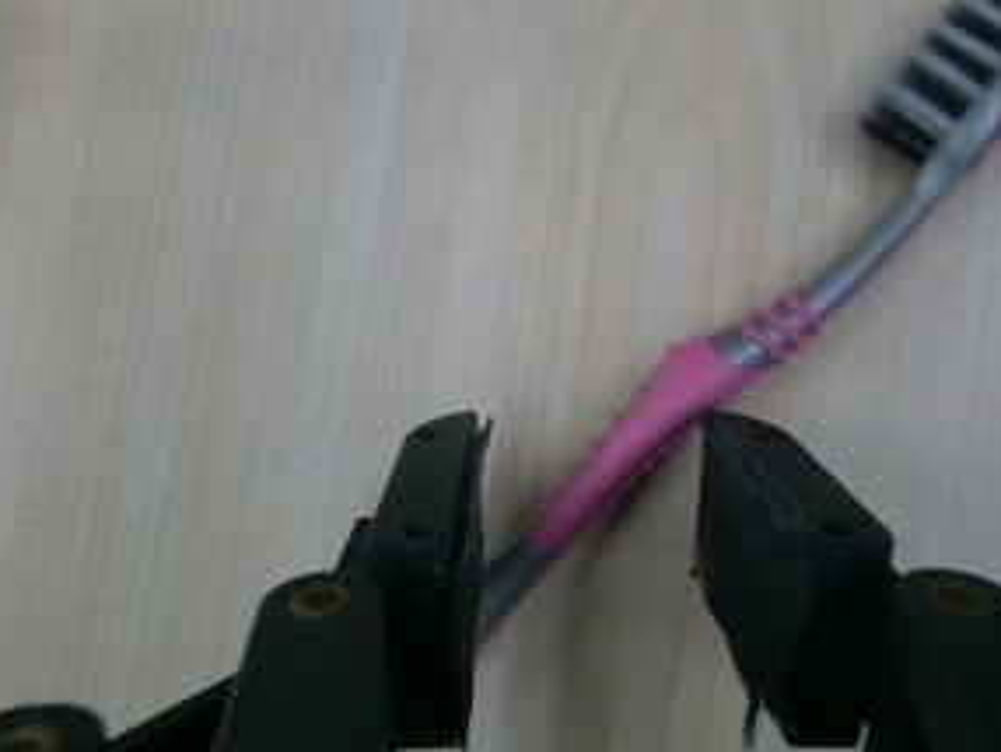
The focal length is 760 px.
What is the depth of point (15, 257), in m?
0.132
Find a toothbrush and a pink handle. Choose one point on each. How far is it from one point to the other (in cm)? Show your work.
Toothbrush: pixel (981, 61), depth ≈ 11.2 cm
Pink handle: pixel (694, 379), depth ≈ 10.9 cm
Offset across the image ≈ 6.5 cm
Depth offset = 11.2 − 10.9 = 0.3 cm
Straight-line distance = √(offset across the image² + depth offset²) = √(6.5² + 0.3²) = 6.5 cm
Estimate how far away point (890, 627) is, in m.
0.066
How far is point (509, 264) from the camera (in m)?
0.122
